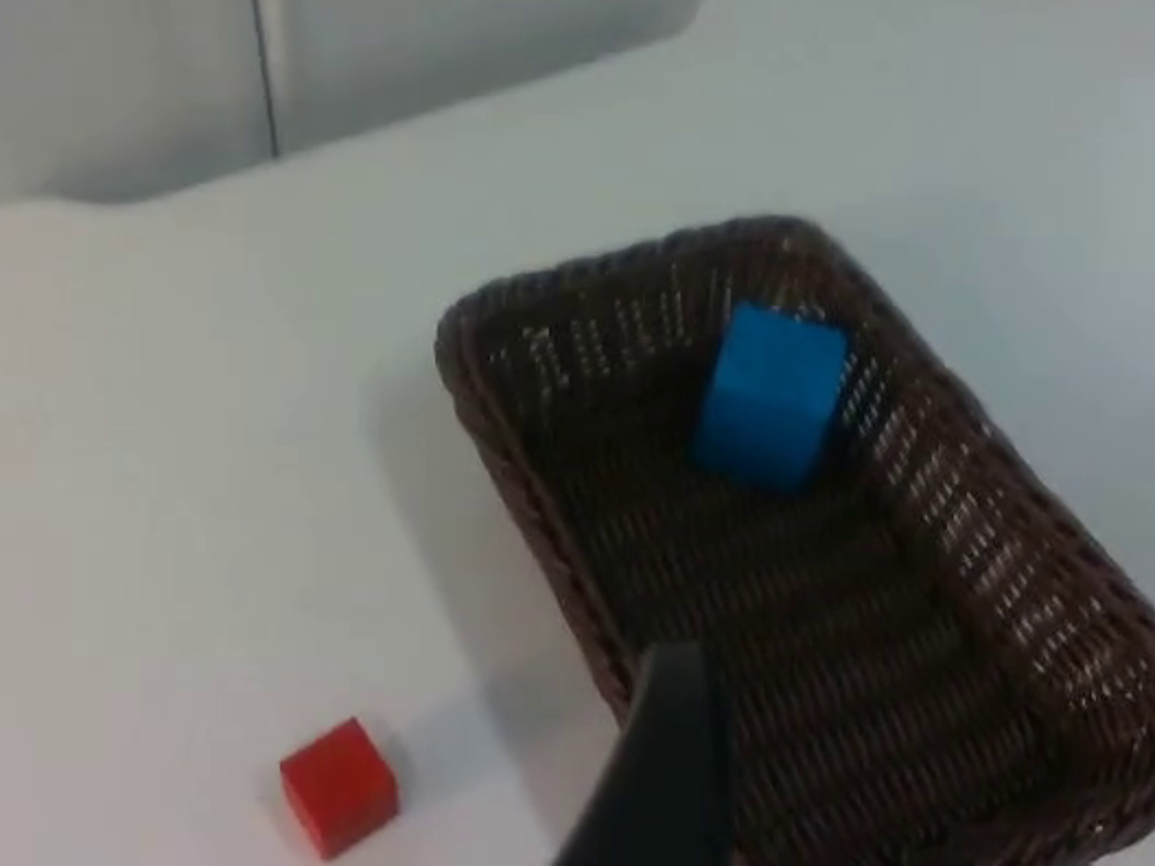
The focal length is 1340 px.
Question: The red block located at x=340, y=783: which way does the small blue cube located at x=773, y=396 have to move to get there, right or left?
Answer: Left

Question: Work out the camera-relative left/right, up/down and forward/back move that takes the basket located at x=957, y=689 to the spot where the red block located at x=340, y=783 is.
Answer: 0.222 meters to the left, 0.016 meters down and 0.063 meters back

Question: Looking at the gripper camera image, is the small blue cube located at x=773, y=396 narrower than 0.03 meters?
Answer: No

Question: To be placed on the small blue cube located at x=773, y=396, does the basket located at x=957, y=689 have to go down or up in the frame?
Answer: Up

